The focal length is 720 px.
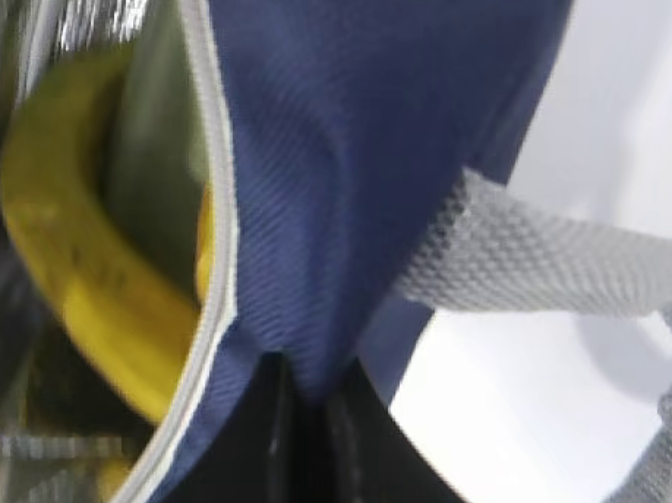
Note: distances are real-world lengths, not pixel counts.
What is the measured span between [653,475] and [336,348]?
0.16m

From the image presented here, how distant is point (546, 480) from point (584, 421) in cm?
2.5

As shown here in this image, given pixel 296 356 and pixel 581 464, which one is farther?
pixel 581 464

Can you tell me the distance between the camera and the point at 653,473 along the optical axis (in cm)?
22.4

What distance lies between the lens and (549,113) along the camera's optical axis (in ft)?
0.80

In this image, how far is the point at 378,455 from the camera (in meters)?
0.09

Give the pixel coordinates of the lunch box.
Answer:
(155, 158)

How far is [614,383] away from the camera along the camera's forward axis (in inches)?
9.13

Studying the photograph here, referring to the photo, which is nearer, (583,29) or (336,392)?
(336,392)

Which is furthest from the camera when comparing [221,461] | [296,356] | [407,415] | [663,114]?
[407,415]

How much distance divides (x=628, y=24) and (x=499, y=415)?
13.6 cm

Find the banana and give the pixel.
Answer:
[82,266]

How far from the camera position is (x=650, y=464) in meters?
0.23

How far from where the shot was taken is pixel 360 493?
0.08m

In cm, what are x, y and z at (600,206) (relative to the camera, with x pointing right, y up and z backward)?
(8.5, 1.4, -23.5)

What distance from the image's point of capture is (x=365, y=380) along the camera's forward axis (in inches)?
4.09

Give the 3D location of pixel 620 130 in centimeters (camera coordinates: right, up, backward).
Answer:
(8.9, 3.8, -23.1)

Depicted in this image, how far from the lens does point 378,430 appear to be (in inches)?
3.56

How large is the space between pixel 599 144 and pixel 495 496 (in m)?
0.13
